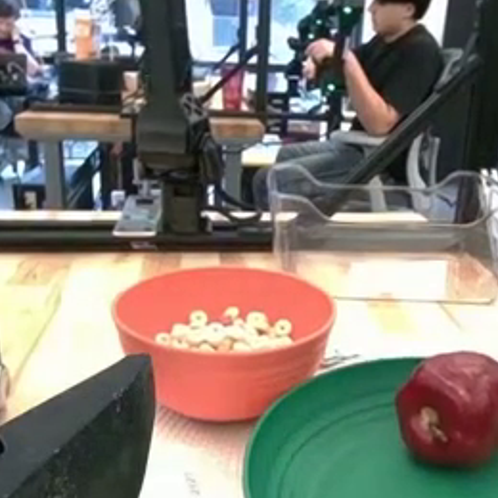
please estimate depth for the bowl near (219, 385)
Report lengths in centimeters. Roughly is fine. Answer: The camera is 37 centimeters from the bowl near (219, 385).
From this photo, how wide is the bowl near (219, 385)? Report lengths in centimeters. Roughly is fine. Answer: Around 12 centimeters, I'd say.
